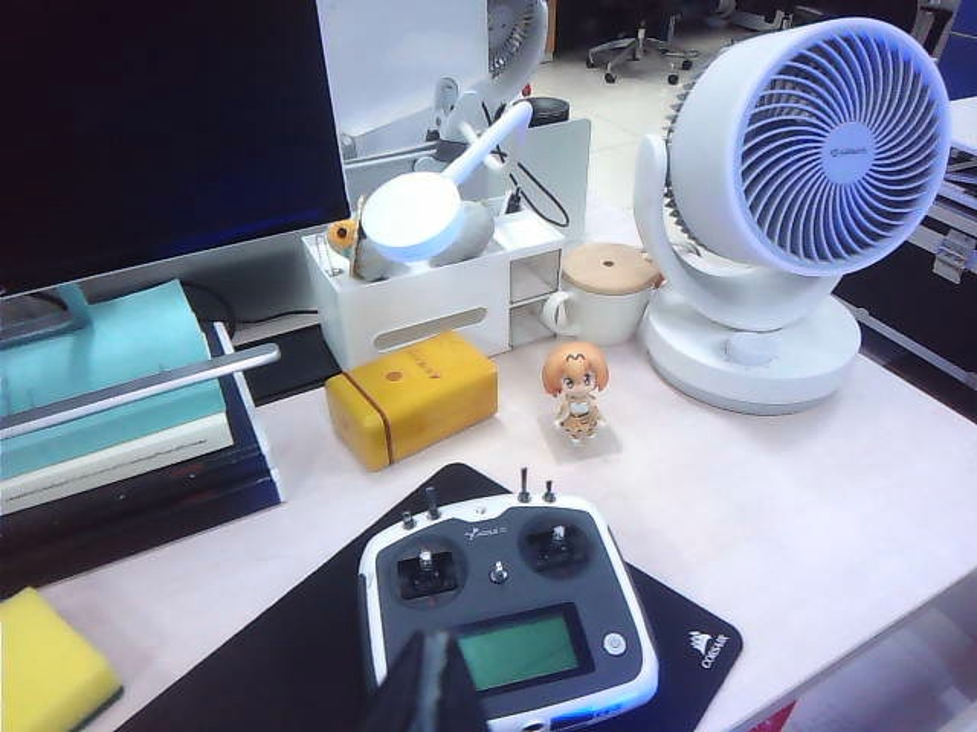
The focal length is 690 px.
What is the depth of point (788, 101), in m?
0.52
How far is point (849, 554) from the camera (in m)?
0.53
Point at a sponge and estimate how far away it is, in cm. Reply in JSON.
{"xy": [55, 679], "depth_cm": 42.1}
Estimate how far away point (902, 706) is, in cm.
117.0
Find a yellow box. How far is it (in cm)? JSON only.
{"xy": [419, 395], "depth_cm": 59.4}
